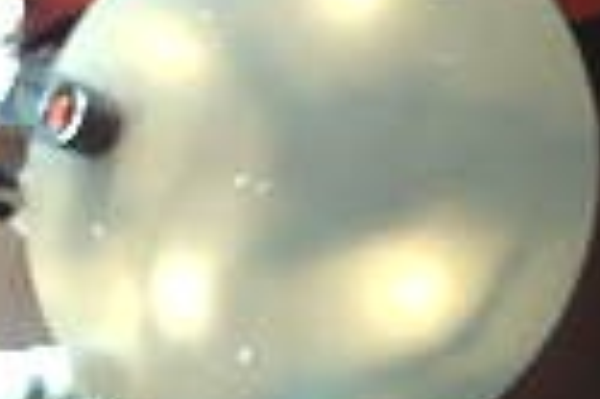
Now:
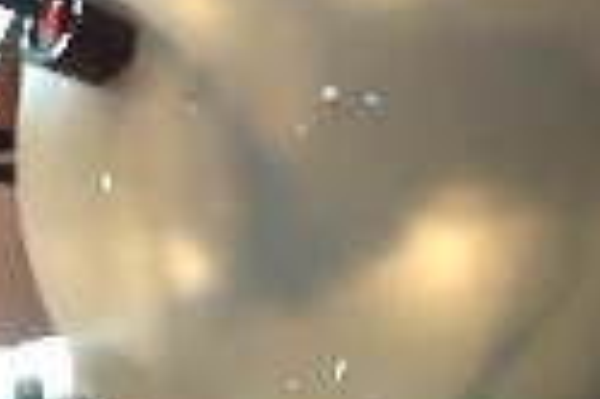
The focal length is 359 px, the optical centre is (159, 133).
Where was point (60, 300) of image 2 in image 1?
[59, 320]
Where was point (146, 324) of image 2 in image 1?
[128, 336]
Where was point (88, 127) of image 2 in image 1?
[84, 190]
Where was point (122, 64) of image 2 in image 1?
[112, 143]
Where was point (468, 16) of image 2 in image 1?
[337, 136]
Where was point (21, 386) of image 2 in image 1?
[30, 383]
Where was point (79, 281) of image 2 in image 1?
[77, 304]
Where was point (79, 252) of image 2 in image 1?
[77, 282]
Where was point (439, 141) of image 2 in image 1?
[311, 216]
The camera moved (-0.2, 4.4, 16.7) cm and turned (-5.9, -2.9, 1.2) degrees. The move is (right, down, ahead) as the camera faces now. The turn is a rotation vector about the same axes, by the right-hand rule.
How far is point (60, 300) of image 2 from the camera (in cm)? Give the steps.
In image 1: (59, 320)
Lens distortion: too large to triangulate
Estimated depth ~ 44.4 cm
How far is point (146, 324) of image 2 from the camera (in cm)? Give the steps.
In image 1: (128, 336)
Lens distortion: too large to triangulate
Estimated depth ~ 34.5 cm
